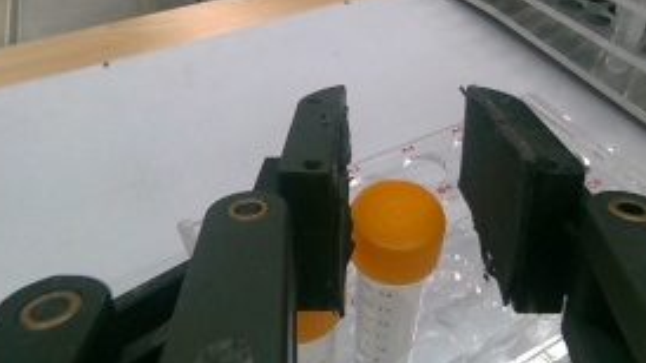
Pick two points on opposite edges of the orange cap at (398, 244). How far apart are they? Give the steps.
Real span ≈ 1.9 cm
Endpoints: (398, 180), (398, 284)
Apparent span = 284 - 180 = 104 px
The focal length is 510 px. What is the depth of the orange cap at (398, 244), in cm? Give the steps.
Depth = focal length × real span / apparent span = 510 × 1.9 / 104 = 9.3 cm
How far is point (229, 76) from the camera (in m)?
0.355
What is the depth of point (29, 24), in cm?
184.2
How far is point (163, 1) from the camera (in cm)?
162.2
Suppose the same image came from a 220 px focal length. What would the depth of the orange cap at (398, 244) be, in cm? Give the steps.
Depth = focal length × real span / apparent span = 220 × 1.9 / 104 = 4.0 cm
